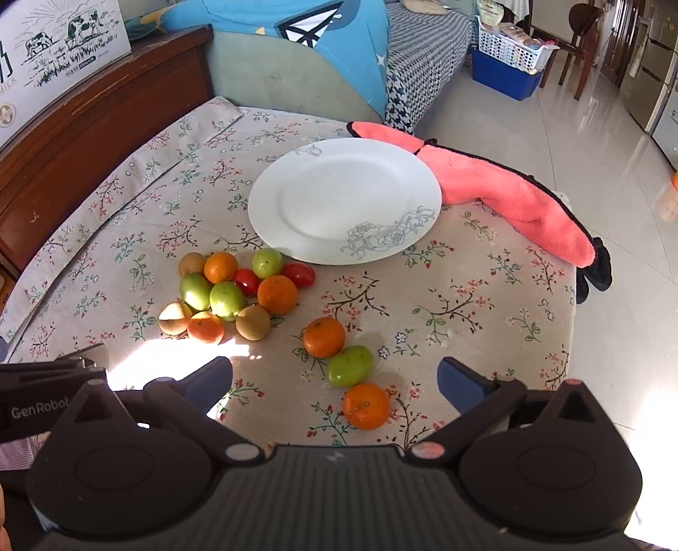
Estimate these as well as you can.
To place the white plate seen at <340, 201> at the pink plush cloth seen at <535, 213>, the robot would have to move it horizontally to the right in the image.
Vertical direction in the photo, the green fruit seen at <349, 368> to the white plate seen at <340, 201>: up.
In this photo, the way the blue cover seen at <347, 31> must go, left or right, to reach the pink plush cloth seen at <535, 213> is right.
If the robot picked up the green fruit seen at <349, 368>, it would carry it to the pink plush cloth seen at <535, 213> by moving it to the right in the frame.
depth from camera, the green fruit seen at <349, 368> vs the blue cover seen at <347, 31>: closer
In this shot, the vertical image direction of the pink plush cloth seen at <535, 213> with respect to the blue cover seen at <347, 31> is down.
